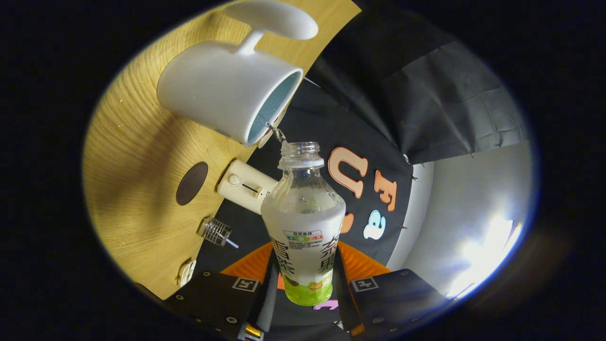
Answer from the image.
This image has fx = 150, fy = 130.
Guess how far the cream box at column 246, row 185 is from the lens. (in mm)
390 mm
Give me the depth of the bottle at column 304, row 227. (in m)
0.082 m
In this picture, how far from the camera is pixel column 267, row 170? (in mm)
710 mm
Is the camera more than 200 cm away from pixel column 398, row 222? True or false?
False
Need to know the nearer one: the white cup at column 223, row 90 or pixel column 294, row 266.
The white cup at column 223, row 90
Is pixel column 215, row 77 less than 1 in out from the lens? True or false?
False
